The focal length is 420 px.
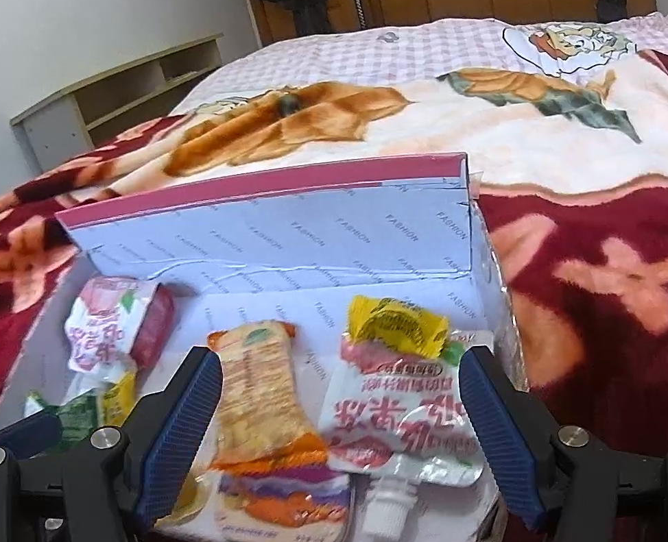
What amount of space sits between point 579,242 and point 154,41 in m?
2.434

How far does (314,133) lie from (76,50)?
5.555ft

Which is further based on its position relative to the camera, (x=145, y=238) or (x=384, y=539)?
(x=145, y=238)

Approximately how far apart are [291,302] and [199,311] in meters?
0.067

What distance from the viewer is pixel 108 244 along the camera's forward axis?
27.1 centimetres

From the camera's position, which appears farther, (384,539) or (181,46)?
(181,46)

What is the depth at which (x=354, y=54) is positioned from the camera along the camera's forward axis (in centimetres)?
83.2

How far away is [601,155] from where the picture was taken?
1.127 ft

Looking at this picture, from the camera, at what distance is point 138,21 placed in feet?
5.990

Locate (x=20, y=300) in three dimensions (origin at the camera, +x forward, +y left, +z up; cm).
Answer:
(35.4, 32.9, -3.7)

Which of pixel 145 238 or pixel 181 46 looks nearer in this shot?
pixel 145 238

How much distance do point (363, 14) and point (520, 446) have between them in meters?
3.305

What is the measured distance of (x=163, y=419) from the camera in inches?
3.25

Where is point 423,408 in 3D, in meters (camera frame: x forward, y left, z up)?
(0.159, -0.035, -0.055)

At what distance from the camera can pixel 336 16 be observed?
2.827 m

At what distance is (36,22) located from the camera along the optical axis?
4.018ft

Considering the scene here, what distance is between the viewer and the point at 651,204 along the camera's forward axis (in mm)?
250

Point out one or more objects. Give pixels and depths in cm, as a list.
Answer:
- drink pouch (400, 416): 15.8 cm
